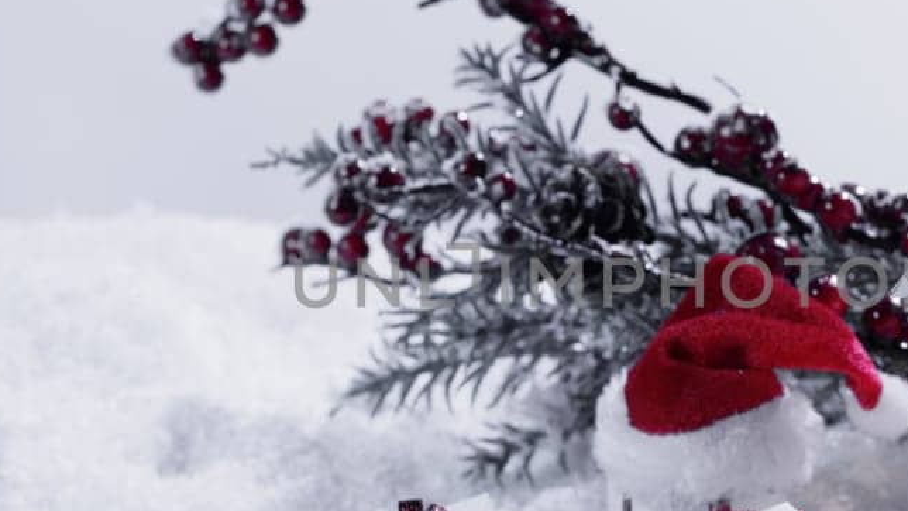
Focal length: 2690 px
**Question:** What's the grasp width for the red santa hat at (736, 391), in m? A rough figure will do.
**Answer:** 0.08 m

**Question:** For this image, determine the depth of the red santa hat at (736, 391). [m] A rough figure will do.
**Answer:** Around 0.73 m.

